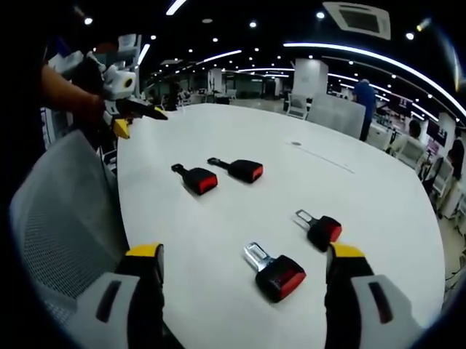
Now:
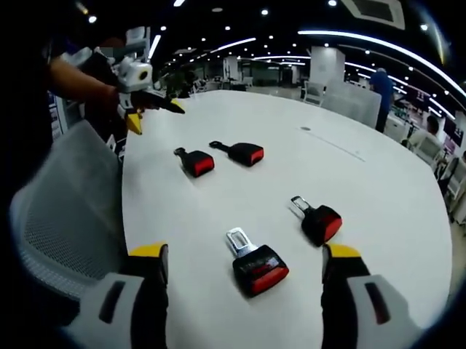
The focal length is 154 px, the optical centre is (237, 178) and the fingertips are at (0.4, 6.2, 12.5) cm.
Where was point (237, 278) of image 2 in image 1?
[261, 286]
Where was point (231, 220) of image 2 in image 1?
[242, 235]
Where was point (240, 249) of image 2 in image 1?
[260, 261]
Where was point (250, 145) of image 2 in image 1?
[249, 162]
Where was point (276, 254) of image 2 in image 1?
[294, 262]
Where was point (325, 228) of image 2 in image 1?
[328, 236]
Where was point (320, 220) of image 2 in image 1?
[323, 229]
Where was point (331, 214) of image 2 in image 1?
[332, 223]
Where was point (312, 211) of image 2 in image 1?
[316, 222]
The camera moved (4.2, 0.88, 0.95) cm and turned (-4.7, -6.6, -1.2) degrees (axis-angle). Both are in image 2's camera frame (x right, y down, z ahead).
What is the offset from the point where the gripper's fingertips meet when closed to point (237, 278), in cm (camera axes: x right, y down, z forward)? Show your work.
In image 1: (261, 286)
Lens distortion: too large to triangulate
Depth ≈ 14.2 cm
Right of the camera ≈ 0.0 cm
Down from the camera ≈ 10.9 cm
From the fingertips = (right, down, depth) − fingertips = (0.0, 10.9, 14.2) − (0.4, 6.2, 12.5) = (-0.4, 4.7, 1.7) cm
Is that point where the fingertips would close? no
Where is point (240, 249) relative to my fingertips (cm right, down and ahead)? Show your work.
In image 1: (260, 261)
Lens distortion: large, but it mostly cancels out here
With the camera's turn undone = (260, 261) rotated by (4.7, 6.6, 1.2) degrees = (276, 248)
Shift in x = 276 − 240 = 36 px
Pixels from centre = 276 − 237 = 39 px
Depth = (focal length × move right − pixels from centre × move ahead) ÷ shift = (154 × 4.2 − 39 × 0.95) ÷ 36 = (646.8 − 37.05) ÷ 36 = 609.75 ÷ 36 = 16.9 cm
Right of the camera ≈ 0.3 cm
Down from the camera ≈ 8.5 cm
From the fingertips = (right, down, depth) − fingertips = (0.3, 8.5, 16.9) − (0.4, 6.2, 12.5) = (-0.1, 2.3, 4.4) cm
Is that point where the fingertips would close? no
